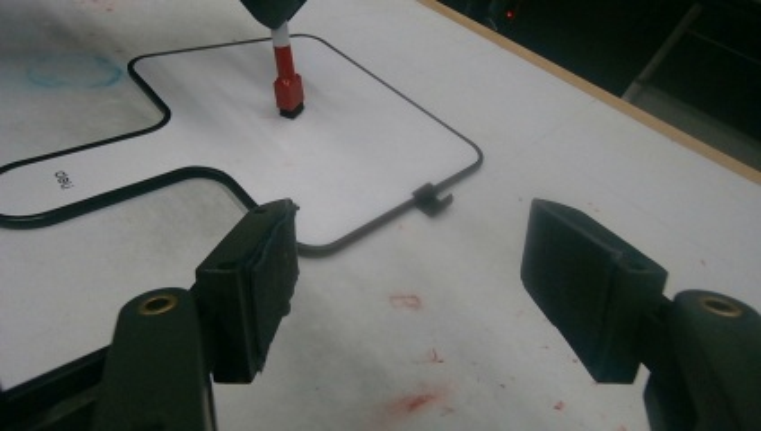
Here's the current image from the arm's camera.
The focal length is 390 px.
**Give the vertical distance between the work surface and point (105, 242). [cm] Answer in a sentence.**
Its height is 0.0 cm.

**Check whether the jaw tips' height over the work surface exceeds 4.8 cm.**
yes

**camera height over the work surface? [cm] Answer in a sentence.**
The camera is at 14.7 cm.

